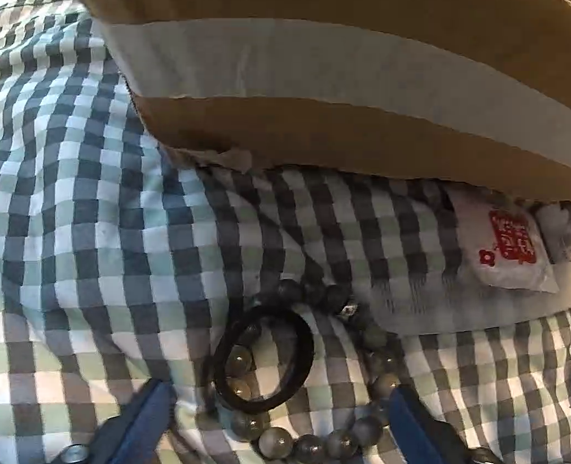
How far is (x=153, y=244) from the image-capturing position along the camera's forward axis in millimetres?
113

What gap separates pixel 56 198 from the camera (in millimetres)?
116

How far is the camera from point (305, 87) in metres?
0.08

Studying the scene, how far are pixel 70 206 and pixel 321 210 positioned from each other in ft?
0.34

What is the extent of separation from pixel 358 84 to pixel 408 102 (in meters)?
0.02

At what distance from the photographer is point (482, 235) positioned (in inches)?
5.56

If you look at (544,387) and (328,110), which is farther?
(544,387)

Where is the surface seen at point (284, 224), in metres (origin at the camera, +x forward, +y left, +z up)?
(0.137, 0.000, 0.003)

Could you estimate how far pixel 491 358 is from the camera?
4.91 inches

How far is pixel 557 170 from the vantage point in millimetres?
105

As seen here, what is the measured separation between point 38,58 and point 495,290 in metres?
0.31

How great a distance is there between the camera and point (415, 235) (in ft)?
0.47

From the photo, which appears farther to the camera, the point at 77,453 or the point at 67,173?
the point at 67,173

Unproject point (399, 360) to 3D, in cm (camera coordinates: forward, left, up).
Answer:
(12.4, -4.7, -5.0)

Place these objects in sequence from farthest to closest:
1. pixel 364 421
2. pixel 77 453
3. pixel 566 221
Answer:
pixel 566 221 > pixel 364 421 > pixel 77 453

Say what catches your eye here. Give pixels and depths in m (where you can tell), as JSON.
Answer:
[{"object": "glossy grey bead bracelet", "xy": [343, 445]}, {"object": "checked cloth", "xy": [18, 229], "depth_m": 0.111}, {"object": "taped corrugated cardboard box", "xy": [348, 86], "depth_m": 0.077}, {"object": "black rubbery hair ring", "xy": [265, 359]}]

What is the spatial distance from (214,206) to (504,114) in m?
0.10

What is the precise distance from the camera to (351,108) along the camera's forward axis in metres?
0.09
